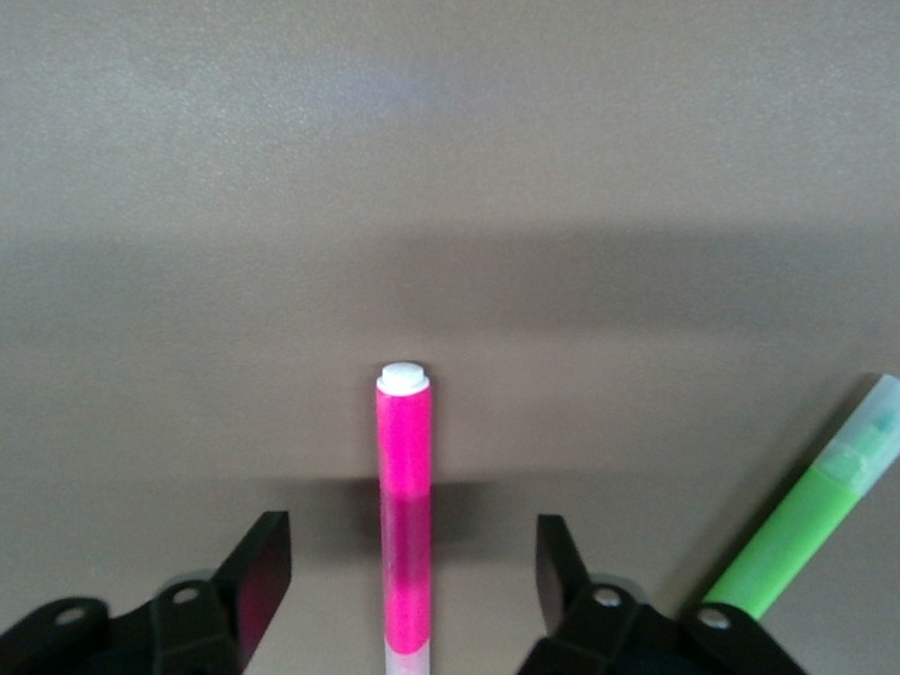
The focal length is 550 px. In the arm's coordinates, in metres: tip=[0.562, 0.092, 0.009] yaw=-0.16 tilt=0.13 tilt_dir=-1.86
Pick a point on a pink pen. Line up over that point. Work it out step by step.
Pink pen: at (402, 513)
Where the gripper would land: (417, 537)
Error right in the picture ~ -0.005 m
Error up in the picture ~ 0.009 m
Picture right, in the arm's axes = (cos(yaw), sin(yaw)) = (cos(-0.16), sin(-0.16)) = (0.987, -0.159)
Picture up, in the arm's axes = (-sin(yaw), cos(yaw)) = (0.159, 0.987)
Move = error right * picture right + error up * picture up = -0.005 * (0.987, -0.159) + 0.009 * (0.159, 0.987) = (-0.004, 0.010) m
Target = tip + move = (0.562, 0.092) + (-0.004, 0.010) = (0.558, 0.102) m
Distance to move = sqrt((-0.004)**2 + 0.010**2) = 0.011 m
Lined up to begin with (within 0.02 m)? 0.011 < 0.02, so yes
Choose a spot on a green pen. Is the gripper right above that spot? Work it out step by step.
Green pen: at (817, 513)
Where the gripper would land: (417, 537)
Error right in the picture ~ 0.122 m
Error up in the picture ~ 0.005 m
Picture right, in the arm's axes = (cos(yaw), sin(yaw)) = (cos(-0.16), sin(-0.16)) = (0.987, -0.159)
Picture up, in the arm's axes = (-sin(yaw), cos(yaw)) = (0.159, 0.987)
Move = error right * picture right + error up * picture up = 0.122 * (0.987, -0.159) + 0.005 * (0.159, 0.987) = (0.121, -0.014) m
Target = tip + move = (0.562, 0.092) + (0.121, -0.014) = (0.683, 0.078) m
Distance to move = sqrt(0.121**2 + (-0.014)**2) = 0.122 m
Lined up (within 0.02 m)? 0.122 >= 0.02, so no
